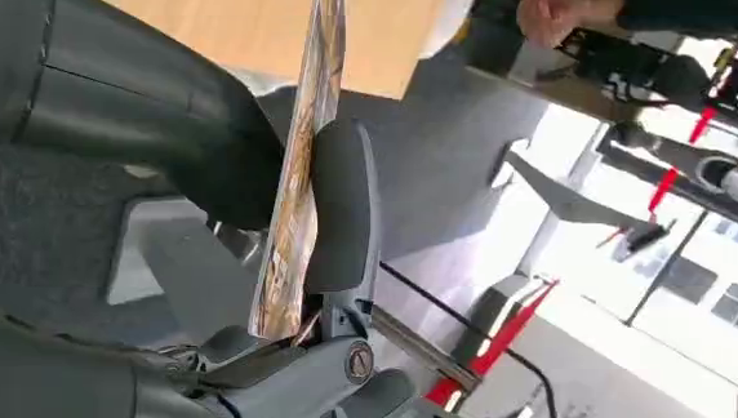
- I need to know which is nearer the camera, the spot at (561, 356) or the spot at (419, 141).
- The spot at (419, 141)
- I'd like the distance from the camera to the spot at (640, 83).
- Around 191 cm
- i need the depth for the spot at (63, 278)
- Around 134 cm
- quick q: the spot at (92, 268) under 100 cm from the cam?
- No
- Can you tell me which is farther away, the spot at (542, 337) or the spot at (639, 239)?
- The spot at (542, 337)
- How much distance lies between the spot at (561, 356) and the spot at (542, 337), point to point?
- Around 24 cm
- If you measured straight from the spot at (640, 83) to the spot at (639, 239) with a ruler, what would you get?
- Around 195 cm
